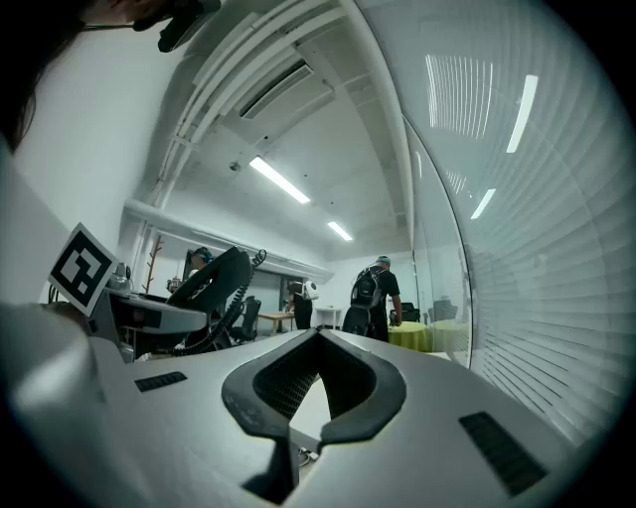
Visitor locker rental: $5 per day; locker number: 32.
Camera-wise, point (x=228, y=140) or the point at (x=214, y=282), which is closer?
The point at (x=214, y=282).
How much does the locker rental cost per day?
$5 per day
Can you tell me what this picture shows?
It is a fisheye view over a gripper in a white office-like room, with people wearing backpacks in the background and a glass partition on the right.
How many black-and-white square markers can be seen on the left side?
There is one marker.
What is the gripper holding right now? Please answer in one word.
Nothing
